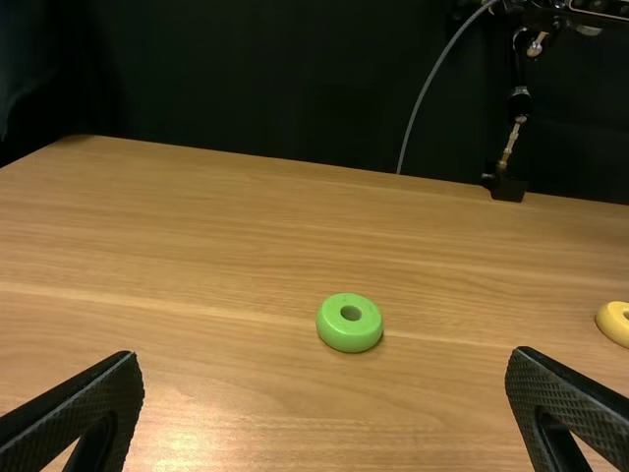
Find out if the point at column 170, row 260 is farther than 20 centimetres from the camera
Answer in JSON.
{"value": true}
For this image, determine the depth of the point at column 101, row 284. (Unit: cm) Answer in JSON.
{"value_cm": 31.9}
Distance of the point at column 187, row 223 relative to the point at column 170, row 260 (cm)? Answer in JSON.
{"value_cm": 6.7}
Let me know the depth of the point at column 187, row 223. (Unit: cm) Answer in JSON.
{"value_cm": 41.5}
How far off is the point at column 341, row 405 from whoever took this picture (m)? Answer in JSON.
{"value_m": 0.251}
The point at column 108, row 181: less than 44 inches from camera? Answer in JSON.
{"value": true}
